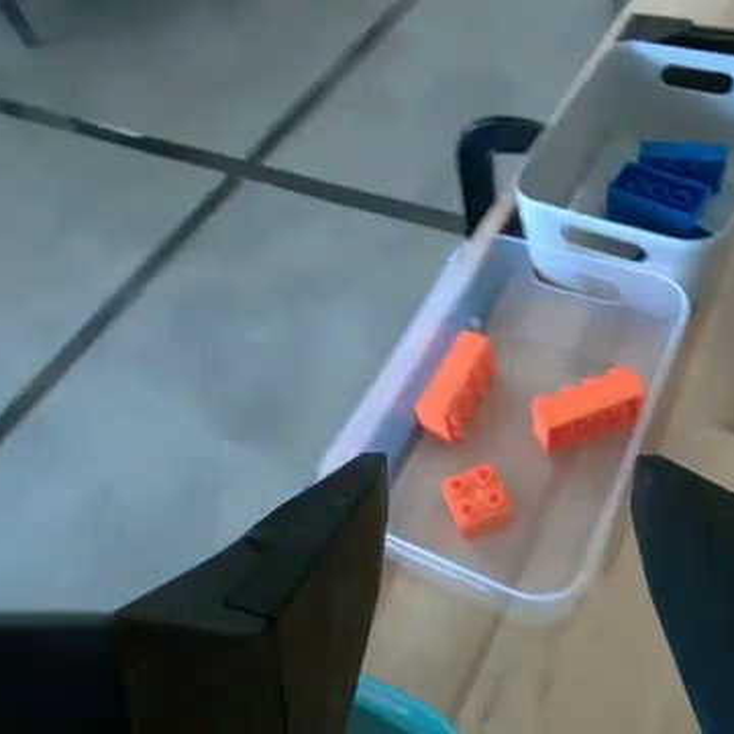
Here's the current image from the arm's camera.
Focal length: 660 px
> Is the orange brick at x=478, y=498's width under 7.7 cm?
yes
